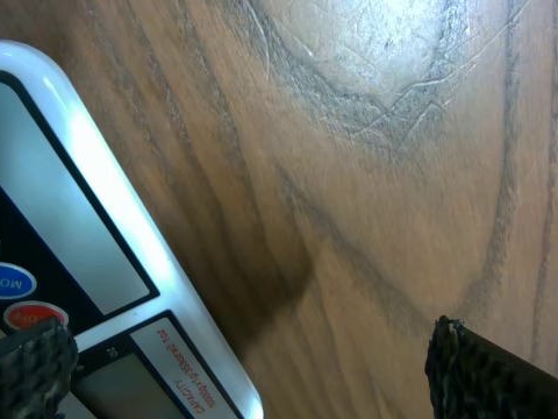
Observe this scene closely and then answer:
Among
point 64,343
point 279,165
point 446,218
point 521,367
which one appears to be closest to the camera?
point 521,367

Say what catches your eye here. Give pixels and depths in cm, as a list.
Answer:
- scale [57,164]: 8.5 cm

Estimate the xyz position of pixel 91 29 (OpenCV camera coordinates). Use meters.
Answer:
(-0.046, -0.044, 0.088)

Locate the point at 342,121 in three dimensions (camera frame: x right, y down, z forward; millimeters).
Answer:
(18, -26, 112)

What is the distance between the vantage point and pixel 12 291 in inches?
3.65

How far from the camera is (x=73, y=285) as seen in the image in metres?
0.098

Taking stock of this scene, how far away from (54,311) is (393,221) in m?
0.108

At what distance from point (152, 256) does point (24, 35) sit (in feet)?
0.205

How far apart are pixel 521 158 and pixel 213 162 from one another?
10.2 centimetres

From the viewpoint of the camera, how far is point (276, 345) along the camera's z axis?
14.5 cm

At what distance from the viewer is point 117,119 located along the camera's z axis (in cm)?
9.8

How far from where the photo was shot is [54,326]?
8.7 cm

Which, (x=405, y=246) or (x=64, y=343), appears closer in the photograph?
(x=64, y=343)

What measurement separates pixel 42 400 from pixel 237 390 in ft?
0.218

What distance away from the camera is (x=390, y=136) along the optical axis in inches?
4.61

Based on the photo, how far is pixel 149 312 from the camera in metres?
0.108

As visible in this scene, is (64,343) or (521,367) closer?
(521,367)

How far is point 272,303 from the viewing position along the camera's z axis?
5.35 inches
